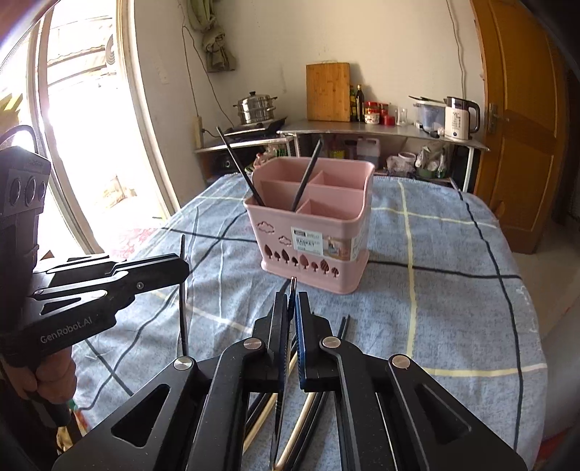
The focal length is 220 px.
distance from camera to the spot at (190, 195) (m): 1.45
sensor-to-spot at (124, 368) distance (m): 0.20
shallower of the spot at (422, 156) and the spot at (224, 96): spot at (422, 156)
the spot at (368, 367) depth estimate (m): 0.07
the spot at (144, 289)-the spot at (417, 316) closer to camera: spot at (144, 289)
